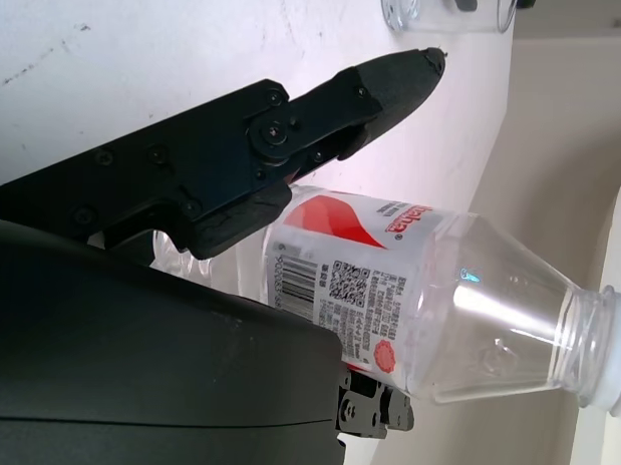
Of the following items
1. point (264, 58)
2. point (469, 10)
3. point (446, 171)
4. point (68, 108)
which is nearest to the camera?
point (68, 108)

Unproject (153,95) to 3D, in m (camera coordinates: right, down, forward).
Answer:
(-0.059, -0.052, 0.148)

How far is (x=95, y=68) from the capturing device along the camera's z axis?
5.06 inches

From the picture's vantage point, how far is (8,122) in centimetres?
11.2

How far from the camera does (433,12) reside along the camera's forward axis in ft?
0.90

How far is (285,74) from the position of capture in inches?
8.17

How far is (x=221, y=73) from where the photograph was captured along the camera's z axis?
0.17m

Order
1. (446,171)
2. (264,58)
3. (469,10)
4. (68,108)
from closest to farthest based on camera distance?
(68,108)
(264,58)
(469,10)
(446,171)

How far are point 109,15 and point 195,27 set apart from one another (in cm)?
3.5

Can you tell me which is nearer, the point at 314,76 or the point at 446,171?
the point at 314,76

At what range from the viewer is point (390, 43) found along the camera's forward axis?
30.5cm

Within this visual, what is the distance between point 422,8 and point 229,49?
0.17m

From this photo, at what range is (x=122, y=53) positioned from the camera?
13.5 cm

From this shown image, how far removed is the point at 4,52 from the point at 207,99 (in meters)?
0.07

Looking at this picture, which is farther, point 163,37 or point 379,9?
point 379,9

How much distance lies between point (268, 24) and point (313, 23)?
40mm

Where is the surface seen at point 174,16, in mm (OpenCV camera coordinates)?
(-51, -81, 147)

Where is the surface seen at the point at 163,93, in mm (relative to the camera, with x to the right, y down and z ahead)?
(-56, -53, 151)

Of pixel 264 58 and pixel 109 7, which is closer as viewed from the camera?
pixel 109 7

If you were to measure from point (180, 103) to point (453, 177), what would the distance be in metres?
0.56

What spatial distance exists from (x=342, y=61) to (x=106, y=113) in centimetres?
16.3

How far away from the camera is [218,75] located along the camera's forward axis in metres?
0.17

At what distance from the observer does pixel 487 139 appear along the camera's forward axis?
0.85m
